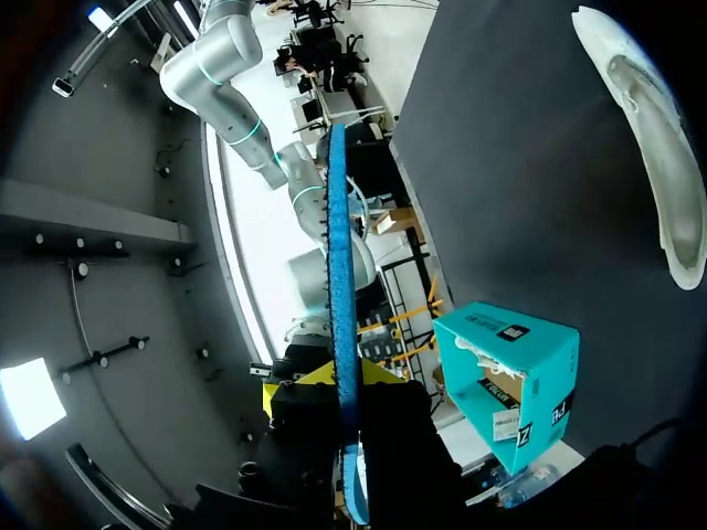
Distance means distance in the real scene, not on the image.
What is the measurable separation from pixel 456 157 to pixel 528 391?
52.7cm

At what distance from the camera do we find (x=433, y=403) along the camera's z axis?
10.065 ft

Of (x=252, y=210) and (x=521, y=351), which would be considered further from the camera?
(x=252, y=210)

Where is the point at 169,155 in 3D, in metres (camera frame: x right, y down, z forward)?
(-2.904, -1.849, 2.529)

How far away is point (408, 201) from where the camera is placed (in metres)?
2.485

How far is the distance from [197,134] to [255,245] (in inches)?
85.96

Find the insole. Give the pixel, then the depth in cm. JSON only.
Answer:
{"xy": [335, 276], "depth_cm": 7.0}

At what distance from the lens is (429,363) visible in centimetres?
328.8

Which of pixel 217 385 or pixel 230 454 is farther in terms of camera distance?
pixel 217 385

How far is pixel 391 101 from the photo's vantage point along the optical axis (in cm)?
215.4

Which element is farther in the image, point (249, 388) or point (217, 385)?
point (249, 388)

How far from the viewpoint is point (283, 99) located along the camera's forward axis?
119.95 inches

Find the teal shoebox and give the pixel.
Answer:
[513, 375]

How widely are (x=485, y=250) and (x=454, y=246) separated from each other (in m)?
0.172

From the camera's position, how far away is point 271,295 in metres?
3.183

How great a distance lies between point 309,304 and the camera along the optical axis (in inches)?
14.19

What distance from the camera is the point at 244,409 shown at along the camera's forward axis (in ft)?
9.323

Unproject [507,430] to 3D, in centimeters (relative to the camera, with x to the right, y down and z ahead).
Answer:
(38.4, 39.1, 37.4)

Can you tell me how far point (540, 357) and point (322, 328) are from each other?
345 millimetres
